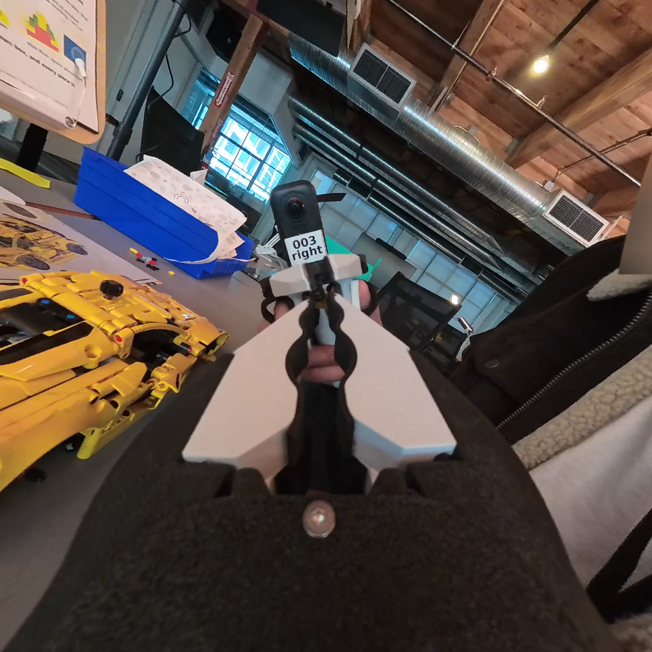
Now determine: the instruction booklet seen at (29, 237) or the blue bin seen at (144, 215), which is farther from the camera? the blue bin
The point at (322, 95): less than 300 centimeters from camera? no
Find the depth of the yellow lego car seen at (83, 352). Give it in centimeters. roughly 15 centimeters
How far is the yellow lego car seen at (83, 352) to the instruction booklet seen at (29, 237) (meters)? roughly 0.30 meters
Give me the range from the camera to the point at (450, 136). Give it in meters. roughly 3.14 meters
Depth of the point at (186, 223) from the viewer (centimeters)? roughly 51 centimeters
